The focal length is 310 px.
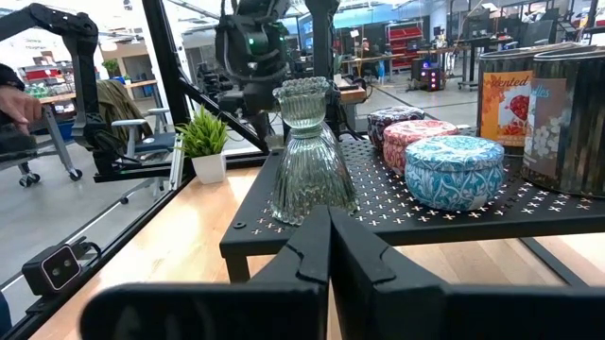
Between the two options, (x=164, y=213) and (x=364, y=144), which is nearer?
(x=364, y=144)

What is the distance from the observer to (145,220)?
54.3 centimetres

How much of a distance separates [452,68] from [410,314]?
4356mm

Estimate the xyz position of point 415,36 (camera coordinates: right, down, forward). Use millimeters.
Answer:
(1373, -1624, 3678)

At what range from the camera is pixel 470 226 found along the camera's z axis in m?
0.18

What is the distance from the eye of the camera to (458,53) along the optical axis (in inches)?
144.70

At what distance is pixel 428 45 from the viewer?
145.60 inches

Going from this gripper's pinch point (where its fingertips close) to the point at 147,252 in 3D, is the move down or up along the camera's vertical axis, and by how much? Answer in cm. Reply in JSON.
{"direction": "down", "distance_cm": 10.0}

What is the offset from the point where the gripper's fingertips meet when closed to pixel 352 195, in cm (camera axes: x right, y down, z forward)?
(2.6, -0.1, 11.1)

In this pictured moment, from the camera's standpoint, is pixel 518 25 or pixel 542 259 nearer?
pixel 542 259

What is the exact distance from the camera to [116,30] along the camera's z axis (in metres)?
3.61

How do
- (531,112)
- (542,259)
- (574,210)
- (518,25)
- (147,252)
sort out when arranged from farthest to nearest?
(518,25) > (147,252) > (542,259) > (531,112) > (574,210)

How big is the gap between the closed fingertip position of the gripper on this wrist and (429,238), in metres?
0.11

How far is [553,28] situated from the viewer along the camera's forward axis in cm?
317.6

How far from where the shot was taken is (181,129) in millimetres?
663

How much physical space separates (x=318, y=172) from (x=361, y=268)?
144 millimetres

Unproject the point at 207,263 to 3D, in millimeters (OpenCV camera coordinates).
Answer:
(-123, 122, 401)

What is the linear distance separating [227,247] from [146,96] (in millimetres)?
4282

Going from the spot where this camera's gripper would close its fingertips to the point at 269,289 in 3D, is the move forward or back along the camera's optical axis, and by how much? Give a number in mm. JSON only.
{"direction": "back", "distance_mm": 75}

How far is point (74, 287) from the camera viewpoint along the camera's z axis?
1.255 feet

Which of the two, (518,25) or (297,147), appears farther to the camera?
(518,25)

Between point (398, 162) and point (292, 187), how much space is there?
0.11m

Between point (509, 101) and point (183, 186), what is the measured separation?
0.63m

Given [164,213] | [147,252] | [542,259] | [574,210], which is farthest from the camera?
[164,213]

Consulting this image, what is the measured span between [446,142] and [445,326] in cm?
19.9

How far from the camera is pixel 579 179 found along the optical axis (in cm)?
19.3

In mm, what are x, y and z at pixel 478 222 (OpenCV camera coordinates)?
(107, 31, 185)
